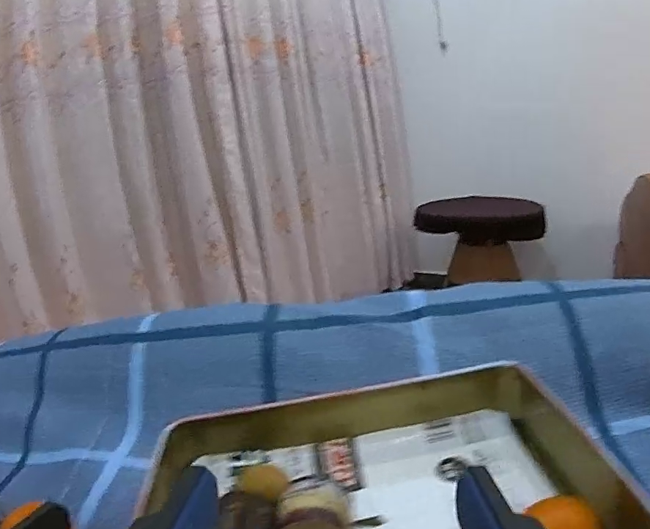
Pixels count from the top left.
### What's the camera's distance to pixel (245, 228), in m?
around 1.524 meters

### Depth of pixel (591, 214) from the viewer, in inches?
around 82.3 inches

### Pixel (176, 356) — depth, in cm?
around 31.1 centimeters

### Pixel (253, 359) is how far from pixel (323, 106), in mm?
around 1864 millimeters

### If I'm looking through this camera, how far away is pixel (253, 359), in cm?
around 29.9 centimeters

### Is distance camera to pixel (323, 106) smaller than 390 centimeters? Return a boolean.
true

